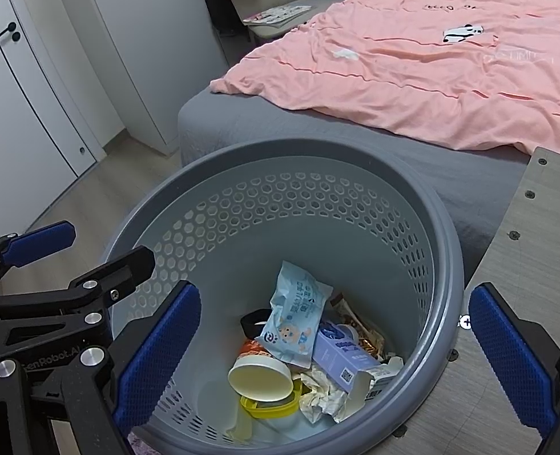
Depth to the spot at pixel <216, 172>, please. About 317 millimetres from the camera.
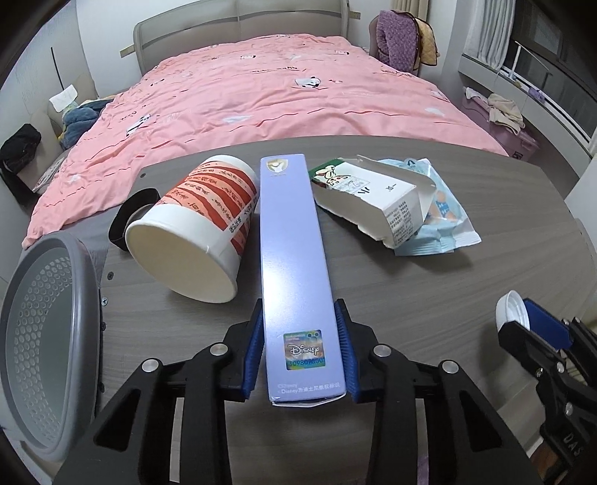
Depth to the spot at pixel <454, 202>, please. About 141 millimetres from the camera.
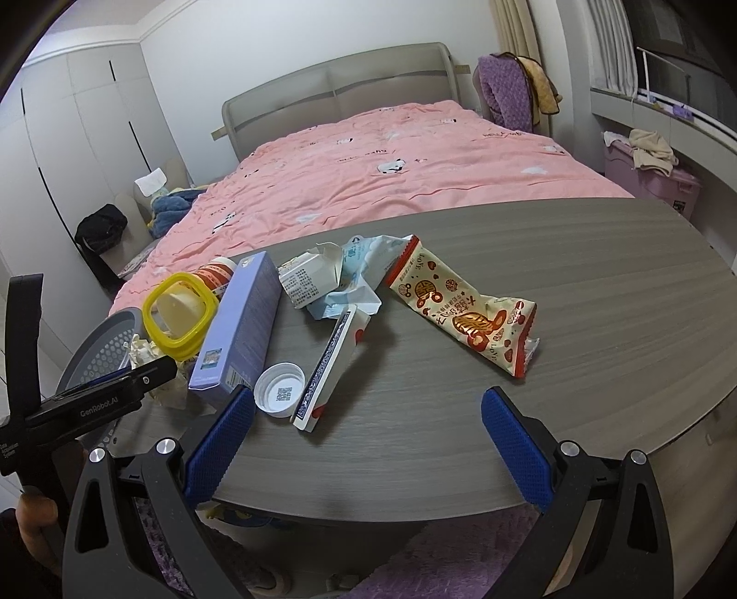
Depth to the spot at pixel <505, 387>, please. About 155 millimetres from the camera.
